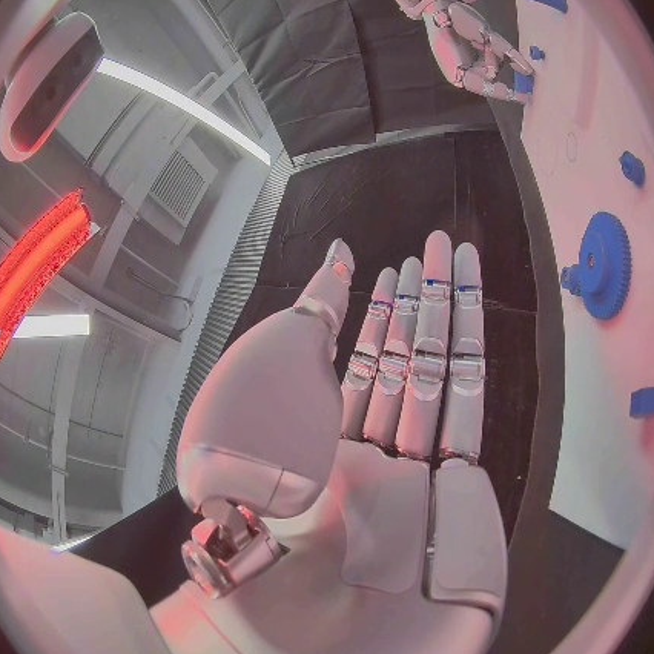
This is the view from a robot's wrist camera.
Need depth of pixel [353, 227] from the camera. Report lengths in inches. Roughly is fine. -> about 37 inches
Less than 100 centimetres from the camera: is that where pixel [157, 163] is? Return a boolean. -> false
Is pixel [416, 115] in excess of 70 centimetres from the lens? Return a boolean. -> true
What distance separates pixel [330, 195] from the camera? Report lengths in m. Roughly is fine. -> about 1.12 metres
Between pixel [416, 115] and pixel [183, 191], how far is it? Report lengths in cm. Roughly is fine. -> about 220 centimetres
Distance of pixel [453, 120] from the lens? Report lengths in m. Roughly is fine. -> about 0.74 metres
